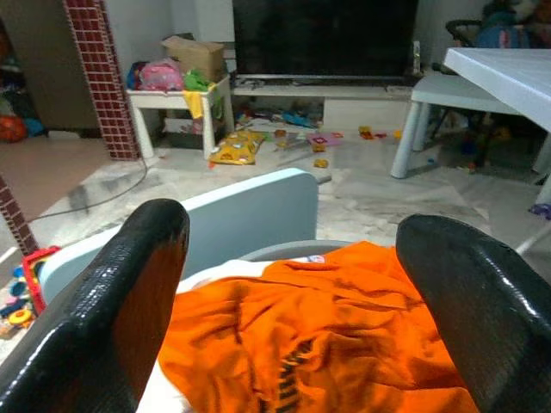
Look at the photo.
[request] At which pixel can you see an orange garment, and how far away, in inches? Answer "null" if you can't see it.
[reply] (328,335), 10.9 inches
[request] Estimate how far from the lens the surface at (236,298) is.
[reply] around 11.0 inches
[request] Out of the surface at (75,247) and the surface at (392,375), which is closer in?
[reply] the surface at (392,375)
